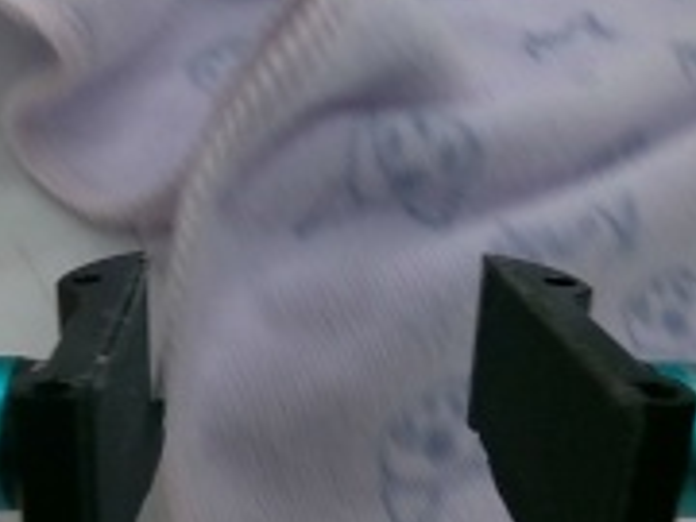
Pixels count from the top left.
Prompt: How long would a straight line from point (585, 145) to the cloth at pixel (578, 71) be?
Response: Estimated: 2.0 cm.

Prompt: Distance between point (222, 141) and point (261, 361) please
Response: About 3.4 cm apart.

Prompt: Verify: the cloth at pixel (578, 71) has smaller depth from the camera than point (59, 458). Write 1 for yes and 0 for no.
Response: 0

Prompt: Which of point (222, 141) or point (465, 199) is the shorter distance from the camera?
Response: Point (222, 141) is closer to the camera.

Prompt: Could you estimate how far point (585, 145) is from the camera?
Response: Around 16.1 cm.

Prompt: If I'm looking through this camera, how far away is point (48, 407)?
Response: 6.8 cm.

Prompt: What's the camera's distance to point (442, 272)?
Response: That's 12.6 cm.

